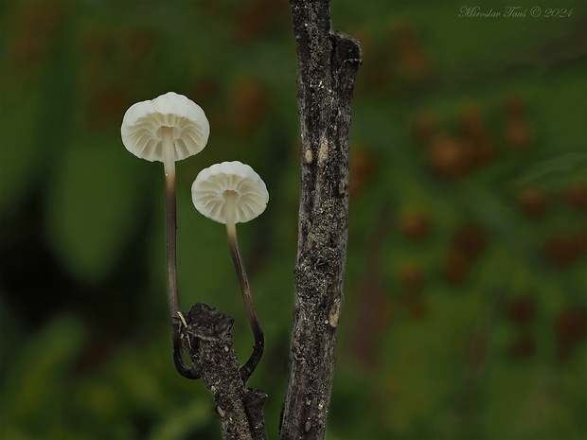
Operator: Depth of the white mushroom seen at x=166, y=146 from the viewer? [centimetres] No need to be exact. Reply in plain English.
Robot: The camera depth at the white mushroom seen at x=166, y=146 is 10cm.
Operator: Tell me if the surface at x=302, y=279 is beyond 20cm from the camera. Reply YES or NO.
Robot: NO
Operator: Estimate depth: the dark mushroom stem seen at x=172, y=248. [centimetres] No need to be exact. Reply in plain English.
Robot: The depth of the dark mushroom stem seen at x=172, y=248 is 10cm.
Operator: Range to the surface at x=314, y=291? [centimetres] No need to be exact. Reply in plain English.
Robot: The distance between the lens and the surface at x=314, y=291 is 10cm.
Operator: How far does the surface at x=246, y=186 lie from the point of view of this shot? [centimetres] No need to be exact. Reply in plain English.
Robot: The camera is separated from the surface at x=246, y=186 by 10cm.
Operator: Depth to the surface at x=238, y=183, please. [centimetres] No need to be exact. Reply in plain English.
Robot: From the viewpoint of this photo, the surface at x=238, y=183 is 10cm away.
